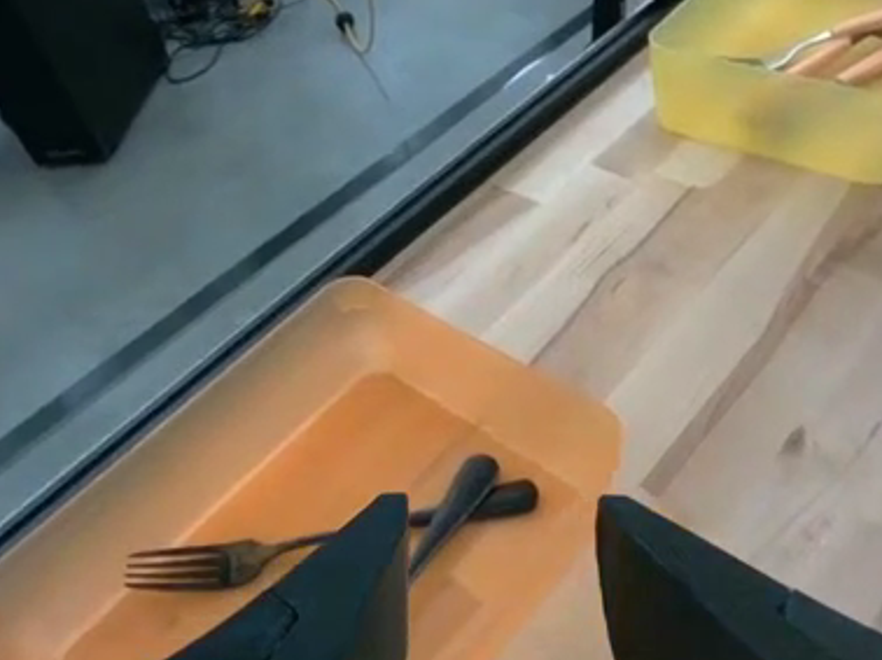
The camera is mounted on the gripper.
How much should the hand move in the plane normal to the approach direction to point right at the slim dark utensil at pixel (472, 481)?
right 8mm and down 120mm
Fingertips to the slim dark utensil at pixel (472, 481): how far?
283mm
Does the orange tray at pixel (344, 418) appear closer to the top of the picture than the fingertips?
yes
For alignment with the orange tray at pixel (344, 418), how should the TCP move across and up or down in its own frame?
left 65mm and down 108mm
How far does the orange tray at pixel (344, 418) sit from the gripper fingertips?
338mm
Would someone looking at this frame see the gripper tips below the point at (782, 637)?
no
